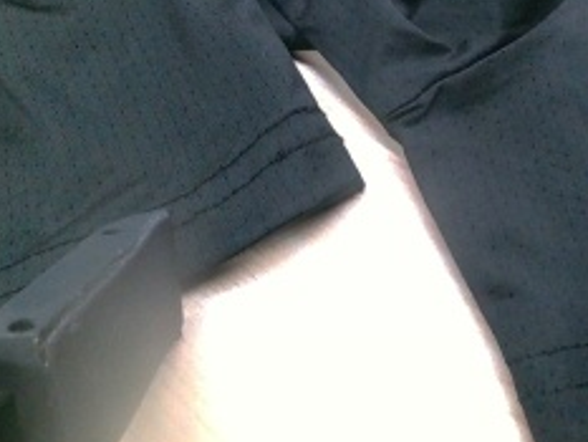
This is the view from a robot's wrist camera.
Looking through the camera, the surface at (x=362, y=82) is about 112 mm away.
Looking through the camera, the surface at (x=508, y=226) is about 94 mm away.
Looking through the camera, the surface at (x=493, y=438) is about 93 mm away.
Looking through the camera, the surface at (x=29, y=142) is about 110 mm away.
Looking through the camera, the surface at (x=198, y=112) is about 106 mm away.
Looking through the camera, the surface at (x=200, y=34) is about 112 mm away.
